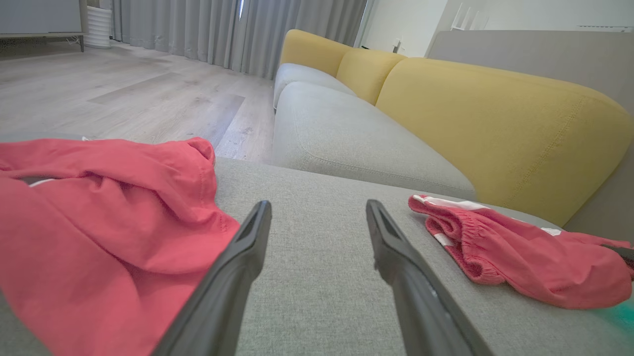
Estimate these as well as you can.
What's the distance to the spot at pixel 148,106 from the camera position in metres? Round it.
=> I'd estimate 1.4 m.
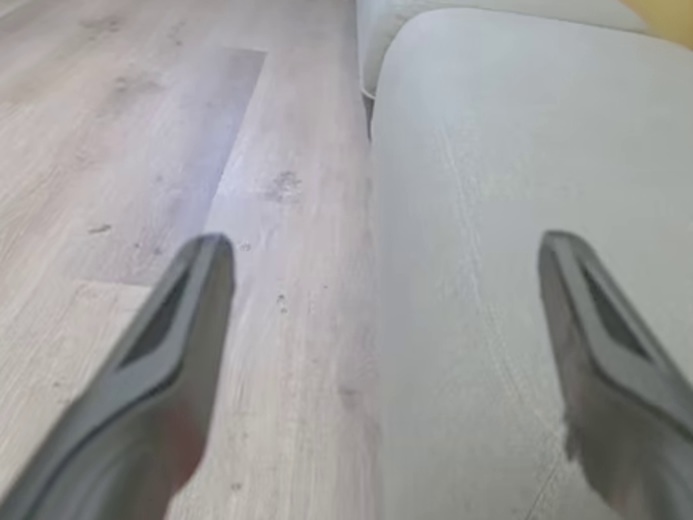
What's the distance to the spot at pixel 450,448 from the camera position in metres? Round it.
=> I'd estimate 0.5 m.
